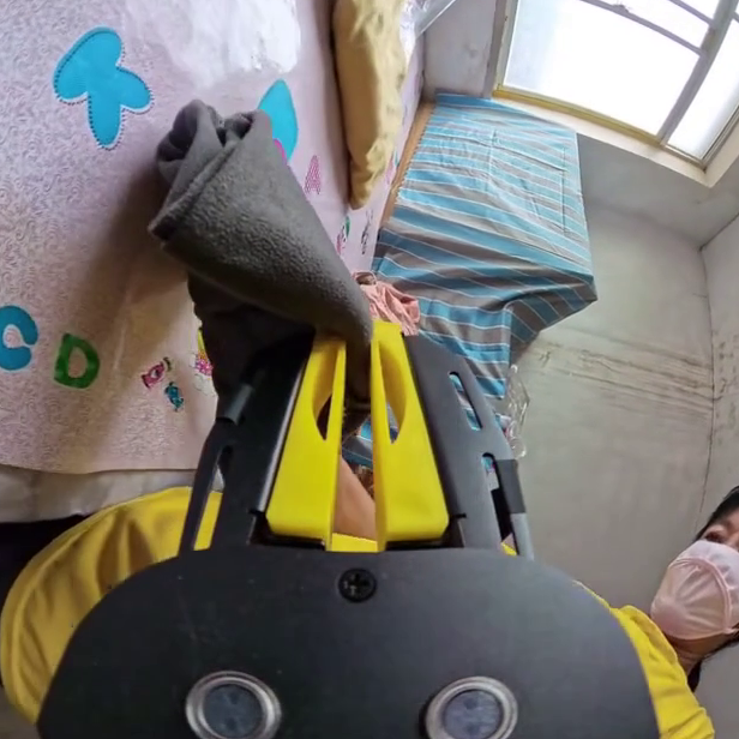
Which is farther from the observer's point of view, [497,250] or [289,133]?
[497,250]

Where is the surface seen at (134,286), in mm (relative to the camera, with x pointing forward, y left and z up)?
(266, 223, 75)

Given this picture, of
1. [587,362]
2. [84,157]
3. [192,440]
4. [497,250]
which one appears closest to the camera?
[84,157]

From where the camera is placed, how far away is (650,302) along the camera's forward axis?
208.4cm

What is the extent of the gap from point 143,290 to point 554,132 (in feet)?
8.087

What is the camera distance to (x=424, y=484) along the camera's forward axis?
0.243 feet

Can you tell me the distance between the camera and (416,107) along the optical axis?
1.735 m

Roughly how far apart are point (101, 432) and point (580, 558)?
2.564m

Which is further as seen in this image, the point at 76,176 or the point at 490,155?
the point at 490,155

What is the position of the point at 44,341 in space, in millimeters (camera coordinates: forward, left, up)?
(183, 246, 14)

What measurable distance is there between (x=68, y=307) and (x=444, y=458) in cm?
29.1

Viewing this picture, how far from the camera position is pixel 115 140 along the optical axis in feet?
0.615

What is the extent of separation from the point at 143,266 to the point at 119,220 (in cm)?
5.4

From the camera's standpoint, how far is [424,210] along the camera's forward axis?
4.733 ft

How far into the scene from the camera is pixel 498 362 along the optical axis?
1387 millimetres

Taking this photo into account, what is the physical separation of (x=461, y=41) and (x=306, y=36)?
184.9 centimetres

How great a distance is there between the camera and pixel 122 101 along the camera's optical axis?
173 mm

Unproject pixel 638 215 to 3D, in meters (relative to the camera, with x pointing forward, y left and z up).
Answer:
(2.218, -2.405, 1.262)

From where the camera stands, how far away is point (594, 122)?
1.757 m

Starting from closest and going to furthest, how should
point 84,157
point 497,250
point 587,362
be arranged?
point 84,157 < point 497,250 < point 587,362

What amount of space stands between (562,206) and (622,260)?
1.201 metres

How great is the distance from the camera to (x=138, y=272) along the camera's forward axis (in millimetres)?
266

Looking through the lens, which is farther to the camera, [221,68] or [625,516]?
[625,516]
